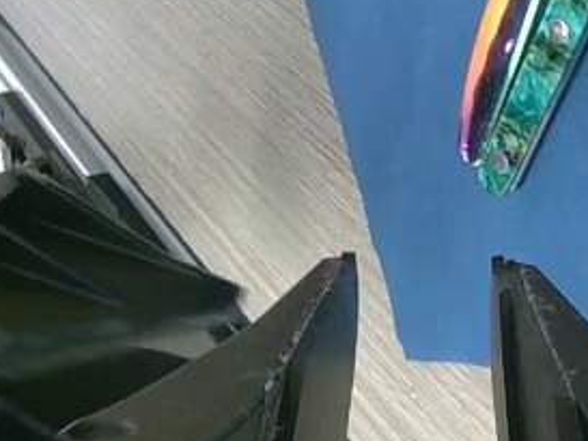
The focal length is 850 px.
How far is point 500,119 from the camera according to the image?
227mm

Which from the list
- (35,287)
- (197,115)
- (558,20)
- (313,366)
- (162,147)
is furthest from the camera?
(162,147)

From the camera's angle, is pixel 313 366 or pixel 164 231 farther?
pixel 164 231

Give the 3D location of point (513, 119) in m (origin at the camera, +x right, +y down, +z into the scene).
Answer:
(0.060, -0.028, 0.223)

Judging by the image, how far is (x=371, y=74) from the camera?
0.933 feet

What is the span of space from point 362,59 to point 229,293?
9.0 centimetres

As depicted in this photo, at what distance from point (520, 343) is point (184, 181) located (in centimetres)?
34.2

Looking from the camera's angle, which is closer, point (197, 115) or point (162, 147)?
point (197, 115)

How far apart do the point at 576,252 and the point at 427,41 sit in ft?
0.262

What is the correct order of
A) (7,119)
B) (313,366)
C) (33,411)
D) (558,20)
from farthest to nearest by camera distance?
(7,119)
(33,411)
(558,20)
(313,366)

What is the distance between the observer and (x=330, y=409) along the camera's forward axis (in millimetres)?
116

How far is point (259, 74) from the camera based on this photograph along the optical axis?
0.347 meters

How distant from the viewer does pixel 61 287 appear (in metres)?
0.264

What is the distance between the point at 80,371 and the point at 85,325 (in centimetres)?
4.9

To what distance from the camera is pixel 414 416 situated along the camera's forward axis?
323mm

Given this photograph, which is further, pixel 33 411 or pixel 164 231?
pixel 164 231

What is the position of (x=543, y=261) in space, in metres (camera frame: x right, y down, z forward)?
(0.073, 0.012, 0.240)

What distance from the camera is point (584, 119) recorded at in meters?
0.213

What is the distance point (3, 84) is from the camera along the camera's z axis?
0.651m

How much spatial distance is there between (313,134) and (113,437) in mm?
261

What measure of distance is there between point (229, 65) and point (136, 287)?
5.09 inches

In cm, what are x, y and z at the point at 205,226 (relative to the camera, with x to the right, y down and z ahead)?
(-4.2, 0.3, 43.3)

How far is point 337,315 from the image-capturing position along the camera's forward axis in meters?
0.122
